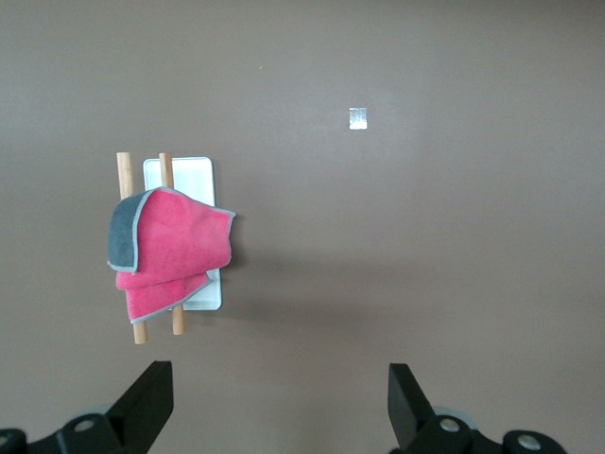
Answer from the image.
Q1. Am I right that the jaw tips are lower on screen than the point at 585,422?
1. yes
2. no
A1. 2

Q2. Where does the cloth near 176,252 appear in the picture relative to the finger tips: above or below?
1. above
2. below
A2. 1

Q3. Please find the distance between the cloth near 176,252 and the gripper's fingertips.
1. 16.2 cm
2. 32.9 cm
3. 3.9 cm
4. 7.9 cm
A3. 2

